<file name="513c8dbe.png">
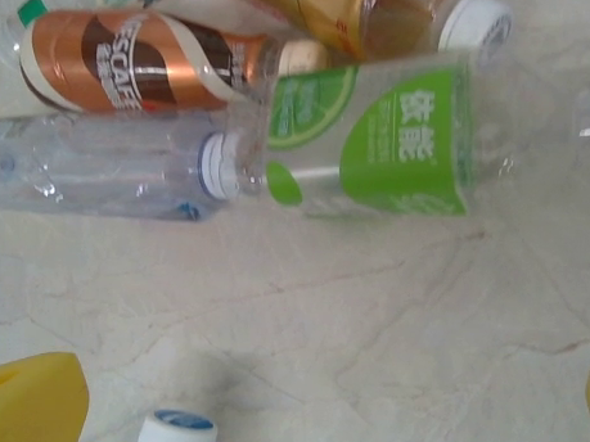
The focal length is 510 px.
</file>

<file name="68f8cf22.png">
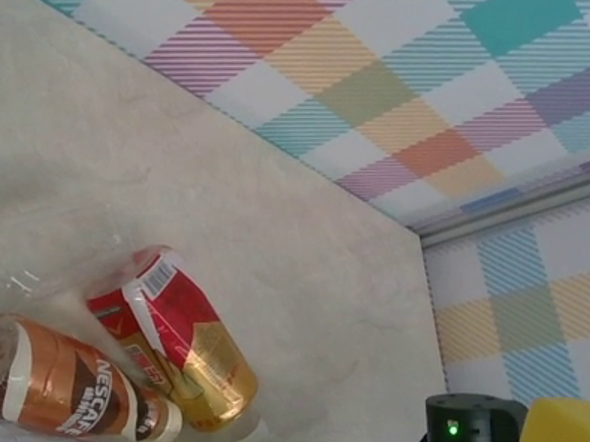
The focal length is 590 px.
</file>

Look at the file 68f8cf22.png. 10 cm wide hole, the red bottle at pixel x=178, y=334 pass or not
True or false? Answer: true
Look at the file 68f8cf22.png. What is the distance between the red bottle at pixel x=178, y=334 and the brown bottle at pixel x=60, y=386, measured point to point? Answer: Roughly 10.1 cm in a straight line.
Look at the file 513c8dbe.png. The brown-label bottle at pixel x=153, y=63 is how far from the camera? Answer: About 24.6 cm from the camera.
